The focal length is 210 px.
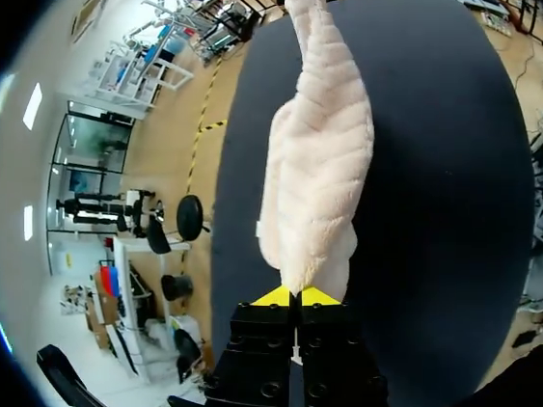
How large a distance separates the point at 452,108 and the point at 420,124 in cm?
7.4

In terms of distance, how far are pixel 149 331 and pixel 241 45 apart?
3.28 m

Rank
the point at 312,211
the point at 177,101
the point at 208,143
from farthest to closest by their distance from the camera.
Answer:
the point at 177,101, the point at 208,143, the point at 312,211

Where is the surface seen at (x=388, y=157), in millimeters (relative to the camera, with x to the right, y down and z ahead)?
(178, -72, 273)

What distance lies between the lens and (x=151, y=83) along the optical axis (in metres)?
2.66

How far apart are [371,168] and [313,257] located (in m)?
0.24

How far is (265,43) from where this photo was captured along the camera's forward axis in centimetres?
46.1

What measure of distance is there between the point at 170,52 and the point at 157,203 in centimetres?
299.3

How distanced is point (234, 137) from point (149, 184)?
253.8 centimetres

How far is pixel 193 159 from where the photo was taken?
5.948ft

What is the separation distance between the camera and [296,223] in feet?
0.34

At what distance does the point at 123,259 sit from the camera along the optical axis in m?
1.21

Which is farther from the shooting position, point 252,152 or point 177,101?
point 177,101

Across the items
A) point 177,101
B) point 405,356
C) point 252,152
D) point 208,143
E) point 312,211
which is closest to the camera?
point 312,211

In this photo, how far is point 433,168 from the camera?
231 millimetres

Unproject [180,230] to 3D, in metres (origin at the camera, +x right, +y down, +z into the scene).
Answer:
(-0.594, 0.170, 1.236)

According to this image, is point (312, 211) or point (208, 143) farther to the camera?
point (208, 143)

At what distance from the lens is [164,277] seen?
62.26 inches

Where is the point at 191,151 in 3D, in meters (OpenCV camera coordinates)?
(-0.790, -0.500, 1.852)

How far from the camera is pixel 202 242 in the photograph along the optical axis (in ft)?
5.32

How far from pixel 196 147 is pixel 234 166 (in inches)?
61.27

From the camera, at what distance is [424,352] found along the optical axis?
0.19 metres

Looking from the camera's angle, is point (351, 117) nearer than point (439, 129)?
Yes
